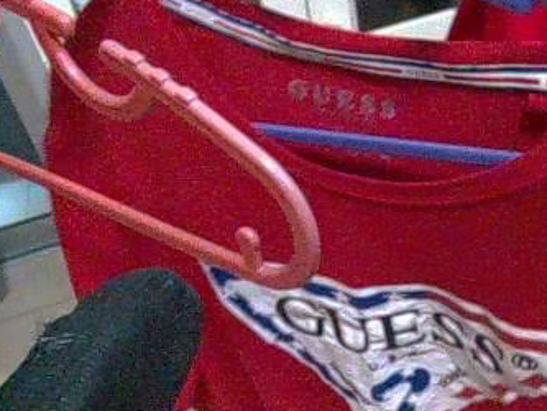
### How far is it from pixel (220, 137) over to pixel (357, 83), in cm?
11

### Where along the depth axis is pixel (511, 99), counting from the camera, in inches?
10

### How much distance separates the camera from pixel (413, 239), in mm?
309

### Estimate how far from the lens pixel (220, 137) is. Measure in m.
0.19

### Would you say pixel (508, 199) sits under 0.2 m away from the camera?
no

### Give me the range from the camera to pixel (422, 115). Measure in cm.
28

